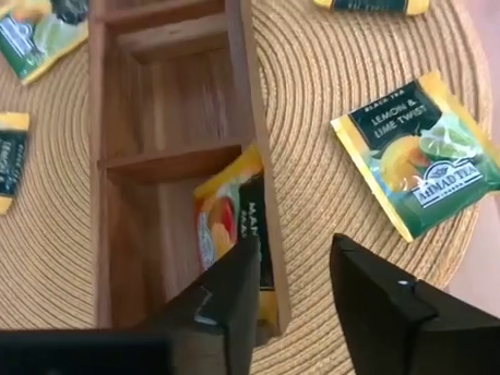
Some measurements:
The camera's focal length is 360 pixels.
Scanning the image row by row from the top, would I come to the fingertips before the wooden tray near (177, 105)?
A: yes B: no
B: no
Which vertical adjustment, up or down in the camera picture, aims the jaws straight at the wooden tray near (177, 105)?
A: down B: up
B: up
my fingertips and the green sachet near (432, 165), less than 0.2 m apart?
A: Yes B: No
A: Yes
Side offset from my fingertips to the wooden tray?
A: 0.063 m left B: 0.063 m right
A: 0.063 m left
